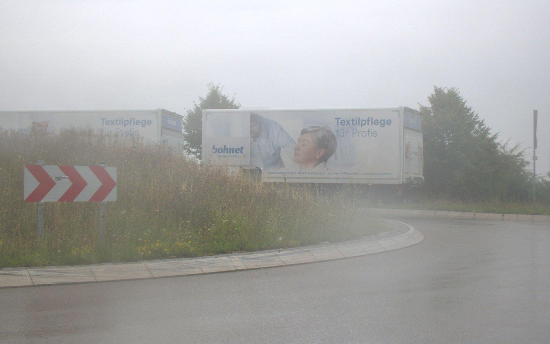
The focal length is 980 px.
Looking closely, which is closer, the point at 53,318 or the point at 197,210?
the point at 53,318

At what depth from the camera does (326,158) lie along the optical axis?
1302 inches

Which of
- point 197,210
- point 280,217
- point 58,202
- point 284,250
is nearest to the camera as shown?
point 58,202

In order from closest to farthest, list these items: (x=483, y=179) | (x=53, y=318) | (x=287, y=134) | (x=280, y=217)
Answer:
(x=53, y=318) → (x=280, y=217) → (x=287, y=134) → (x=483, y=179)

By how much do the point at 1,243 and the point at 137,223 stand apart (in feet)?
6.47

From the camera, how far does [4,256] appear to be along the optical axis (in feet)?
39.4

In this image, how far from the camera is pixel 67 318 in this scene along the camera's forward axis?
30.3ft

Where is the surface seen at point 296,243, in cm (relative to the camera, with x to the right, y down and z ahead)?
(37, 117, 1544)

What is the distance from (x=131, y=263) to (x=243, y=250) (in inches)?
69.9

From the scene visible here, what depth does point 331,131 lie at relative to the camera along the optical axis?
108 ft

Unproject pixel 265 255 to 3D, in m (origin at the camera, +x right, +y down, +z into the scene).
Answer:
(-0.12, 1.24, 13.99)

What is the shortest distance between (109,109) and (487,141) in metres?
17.0

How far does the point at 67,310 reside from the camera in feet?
31.2

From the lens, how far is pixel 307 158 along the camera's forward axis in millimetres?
33283

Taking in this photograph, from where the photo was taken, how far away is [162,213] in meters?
14.0

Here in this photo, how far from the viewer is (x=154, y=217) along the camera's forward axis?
16.2 metres

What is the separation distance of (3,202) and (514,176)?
1292 inches

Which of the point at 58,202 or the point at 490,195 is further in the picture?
the point at 490,195

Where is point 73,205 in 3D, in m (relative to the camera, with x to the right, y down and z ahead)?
(-2.80, 0.52, 13.80)

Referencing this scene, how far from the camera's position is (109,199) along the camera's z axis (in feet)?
46.2

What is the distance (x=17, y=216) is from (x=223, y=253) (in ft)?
9.61

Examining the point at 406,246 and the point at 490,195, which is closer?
the point at 406,246

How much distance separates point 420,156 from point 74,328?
2416cm
